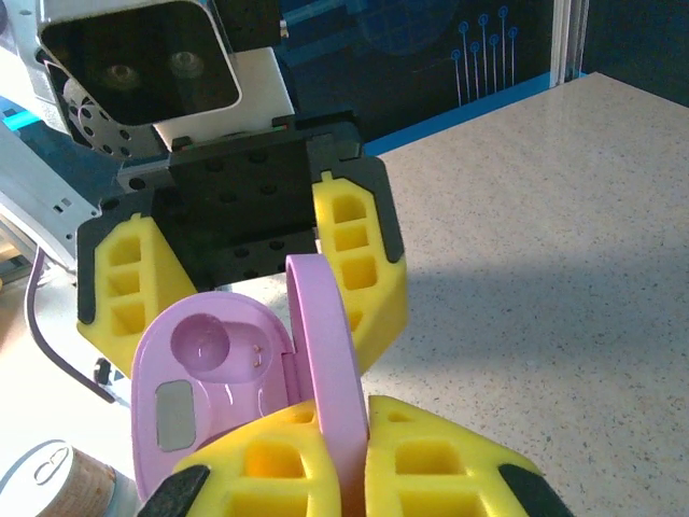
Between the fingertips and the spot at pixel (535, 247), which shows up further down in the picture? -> The fingertips are further down in the picture.
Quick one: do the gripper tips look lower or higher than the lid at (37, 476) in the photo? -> The gripper tips are higher in the photo.
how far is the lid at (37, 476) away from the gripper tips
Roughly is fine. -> Close to 42 centimeters.
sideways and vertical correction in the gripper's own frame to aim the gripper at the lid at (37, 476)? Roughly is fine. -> The gripper should go 28 centimeters left and 26 centimeters down.
